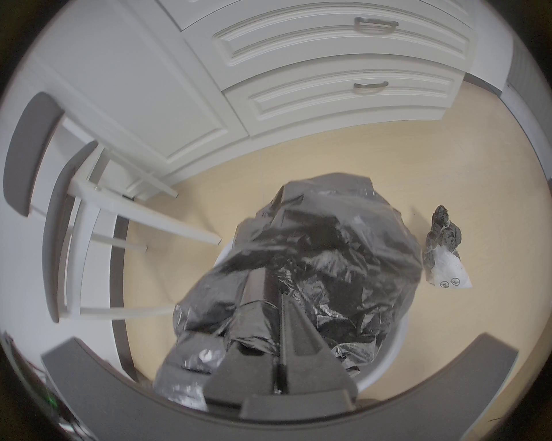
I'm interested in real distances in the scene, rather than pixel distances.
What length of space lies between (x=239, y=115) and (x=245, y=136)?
0.083 metres

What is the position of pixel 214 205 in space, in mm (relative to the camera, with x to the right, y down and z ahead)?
(-225, -57, 528)

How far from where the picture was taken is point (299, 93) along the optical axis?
1.068ft

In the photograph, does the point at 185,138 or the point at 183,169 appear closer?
the point at 185,138

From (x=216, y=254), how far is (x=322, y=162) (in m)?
0.456

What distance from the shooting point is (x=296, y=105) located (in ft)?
1.193

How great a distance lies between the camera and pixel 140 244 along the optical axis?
0.584 m

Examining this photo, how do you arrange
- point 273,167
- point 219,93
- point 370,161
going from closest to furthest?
point 219,93 < point 370,161 < point 273,167

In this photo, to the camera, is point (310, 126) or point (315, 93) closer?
point (315, 93)

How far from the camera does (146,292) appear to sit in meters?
0.536

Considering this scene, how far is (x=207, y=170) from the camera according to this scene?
1.966ft

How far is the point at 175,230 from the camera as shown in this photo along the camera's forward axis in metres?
0.316

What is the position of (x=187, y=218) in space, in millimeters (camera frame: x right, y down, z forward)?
(-361, -7, 557)

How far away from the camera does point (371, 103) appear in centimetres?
33.7

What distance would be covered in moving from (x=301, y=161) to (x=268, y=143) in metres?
0.151

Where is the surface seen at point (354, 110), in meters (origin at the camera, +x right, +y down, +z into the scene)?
(0.257, -0.355, 0.379)

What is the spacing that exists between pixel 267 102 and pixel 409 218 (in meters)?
0.501

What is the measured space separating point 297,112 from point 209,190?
0.424 m

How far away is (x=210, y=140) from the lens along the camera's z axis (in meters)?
0.444

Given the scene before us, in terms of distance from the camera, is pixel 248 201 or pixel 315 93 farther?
pixel 248 201

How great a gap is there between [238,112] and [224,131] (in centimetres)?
8.5

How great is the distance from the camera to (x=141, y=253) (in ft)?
2.028

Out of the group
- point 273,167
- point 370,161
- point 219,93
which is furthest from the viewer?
point 273,167
